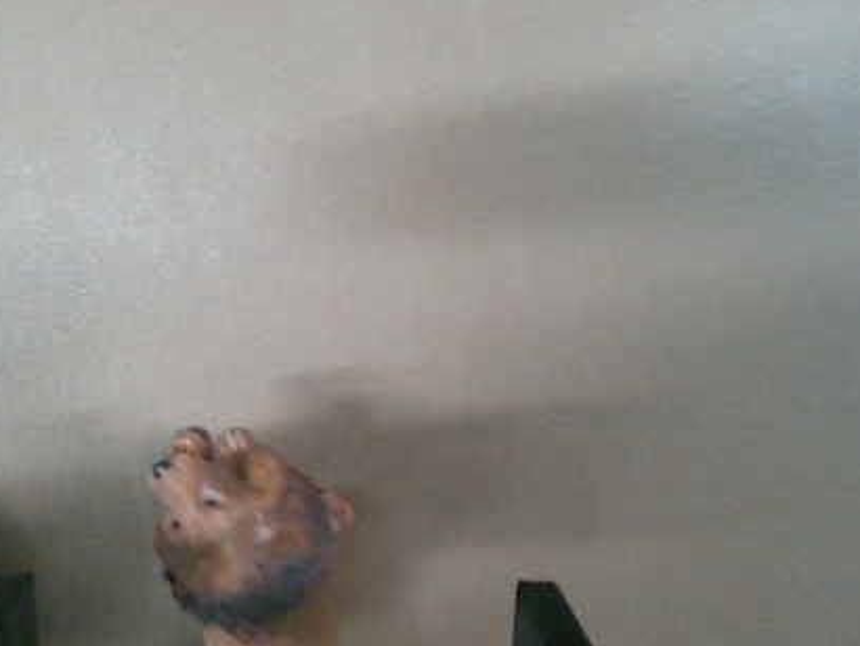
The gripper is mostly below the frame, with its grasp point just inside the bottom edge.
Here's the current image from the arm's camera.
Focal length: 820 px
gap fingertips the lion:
3 centimetres
